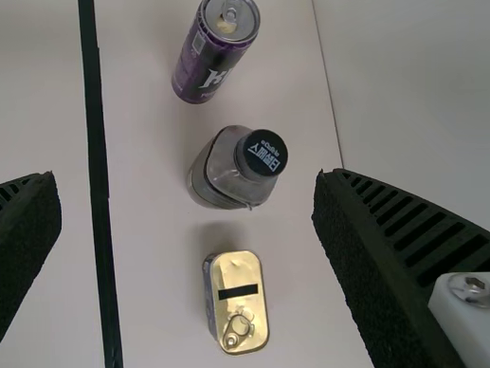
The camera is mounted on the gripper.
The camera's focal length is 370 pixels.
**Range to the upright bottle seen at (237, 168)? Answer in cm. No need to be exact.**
The camera is 30 centimetres from the upright bottle seen at (237, 168).

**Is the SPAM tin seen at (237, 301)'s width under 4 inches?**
yes

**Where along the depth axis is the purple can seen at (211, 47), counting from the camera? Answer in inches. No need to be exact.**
Close to 13 inches.

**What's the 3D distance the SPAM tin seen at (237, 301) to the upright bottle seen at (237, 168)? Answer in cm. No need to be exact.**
About 16 centimetres apart.

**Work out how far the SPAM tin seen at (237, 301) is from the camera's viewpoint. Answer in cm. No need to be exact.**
Maybe 38 centimetres.

